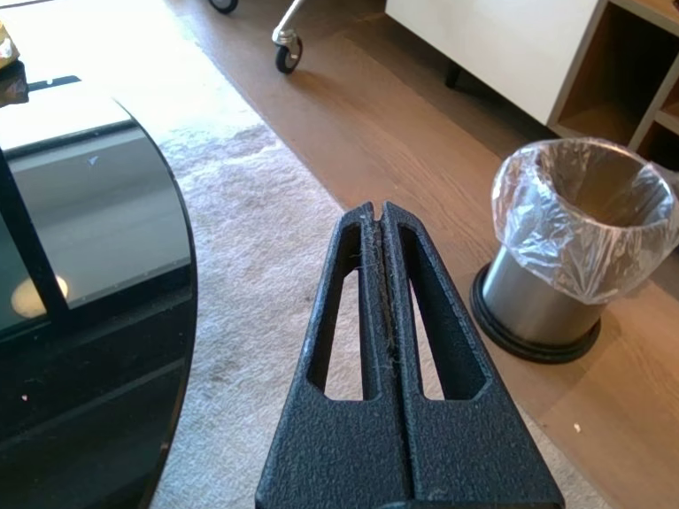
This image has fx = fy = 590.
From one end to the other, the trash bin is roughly 36.0cm.
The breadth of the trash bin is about 20.8cm.
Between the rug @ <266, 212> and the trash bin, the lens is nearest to the trash bin.
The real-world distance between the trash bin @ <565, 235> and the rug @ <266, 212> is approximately 59.3cm.
